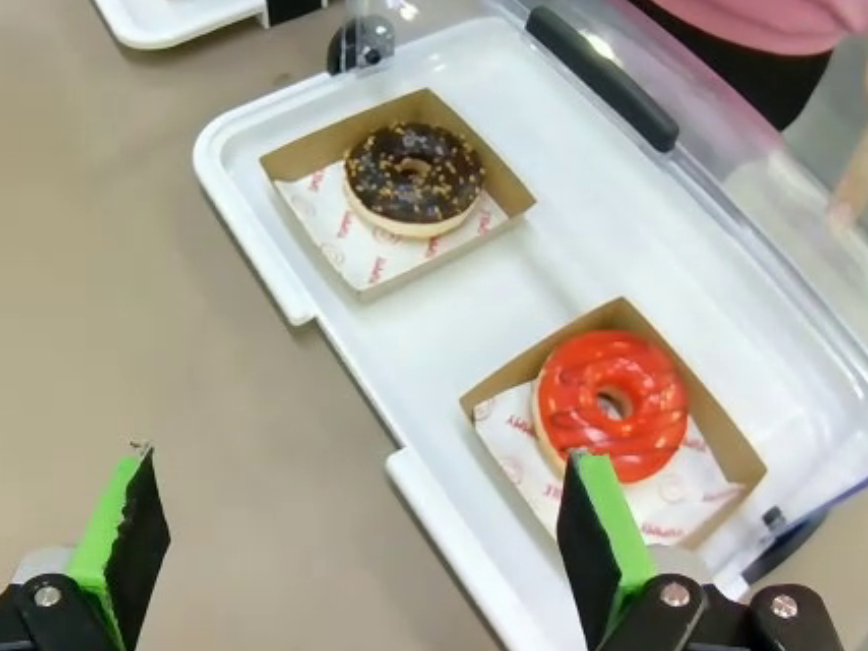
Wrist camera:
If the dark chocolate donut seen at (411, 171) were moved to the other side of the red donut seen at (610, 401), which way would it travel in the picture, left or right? Right
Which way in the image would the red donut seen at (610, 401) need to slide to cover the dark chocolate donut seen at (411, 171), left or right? Left
